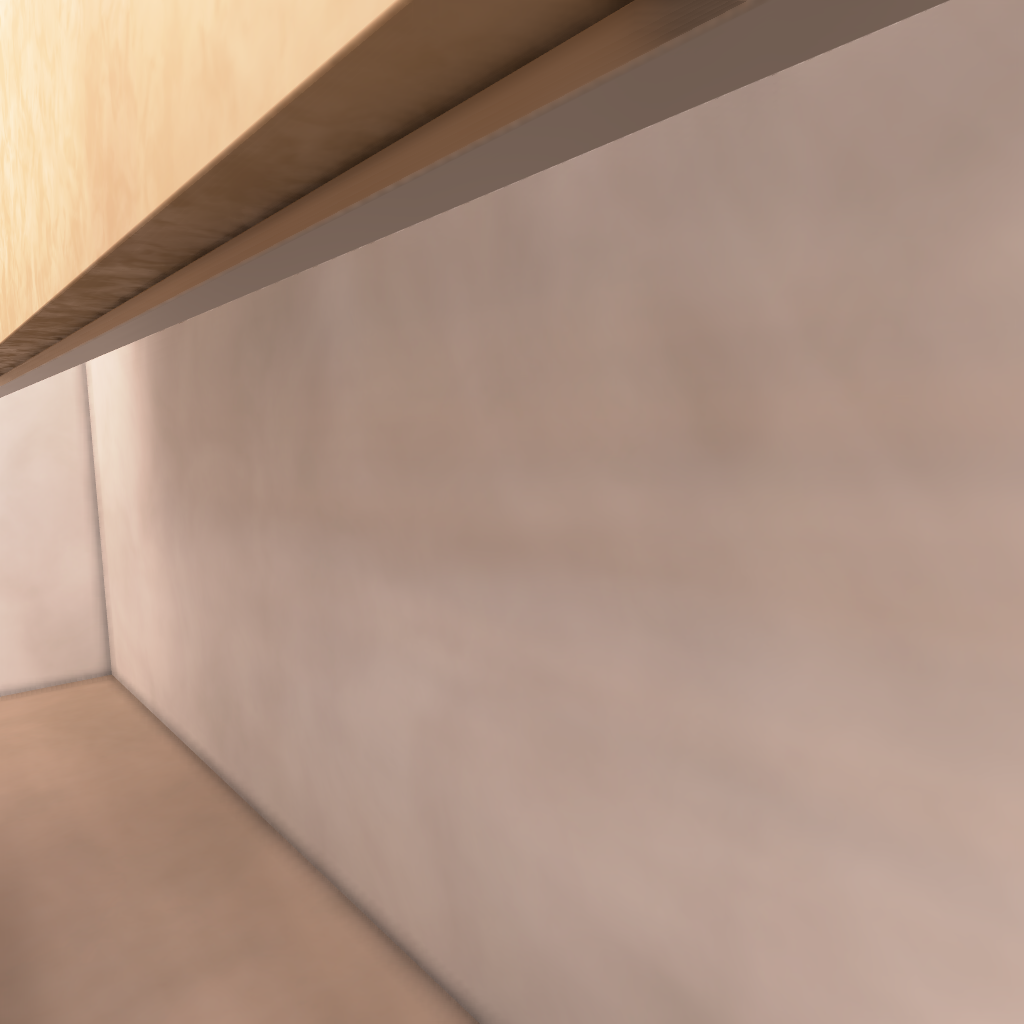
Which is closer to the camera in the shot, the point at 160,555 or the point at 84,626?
the point at 160,555

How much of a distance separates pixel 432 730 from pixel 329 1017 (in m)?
0.396

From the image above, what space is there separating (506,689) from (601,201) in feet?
1.734

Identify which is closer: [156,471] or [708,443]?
[708,443]

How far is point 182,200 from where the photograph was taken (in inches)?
13.49

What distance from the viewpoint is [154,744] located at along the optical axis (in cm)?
197.4

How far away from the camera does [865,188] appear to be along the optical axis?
0.535 m

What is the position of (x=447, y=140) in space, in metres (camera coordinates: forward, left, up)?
(0.257, 0.021, 0.122)

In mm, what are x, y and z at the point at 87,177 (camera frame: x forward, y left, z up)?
(454, 245, 193)

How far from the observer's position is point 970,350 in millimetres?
493

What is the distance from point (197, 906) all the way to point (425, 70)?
54.93 inches

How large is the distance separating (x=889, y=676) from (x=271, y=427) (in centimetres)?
109.6

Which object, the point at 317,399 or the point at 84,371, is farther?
the point at 84,371

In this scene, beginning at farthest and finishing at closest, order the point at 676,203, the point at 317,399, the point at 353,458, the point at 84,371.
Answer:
1. the point at 84,371
2. the point at 317,399
3. the point at 353,458
4. the point at 676,203

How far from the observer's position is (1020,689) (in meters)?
0.487

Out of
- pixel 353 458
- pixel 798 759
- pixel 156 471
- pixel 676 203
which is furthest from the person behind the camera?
pixel 156 471

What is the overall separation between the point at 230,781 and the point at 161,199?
1.613m

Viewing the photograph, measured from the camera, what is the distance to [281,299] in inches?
50.73

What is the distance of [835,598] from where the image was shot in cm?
57.8

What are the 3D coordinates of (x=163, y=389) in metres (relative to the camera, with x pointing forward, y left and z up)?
(1.849, 0.819, 0.288)

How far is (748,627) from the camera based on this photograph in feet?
2.096

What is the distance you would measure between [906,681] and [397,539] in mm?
679

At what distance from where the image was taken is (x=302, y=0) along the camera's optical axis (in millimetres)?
231
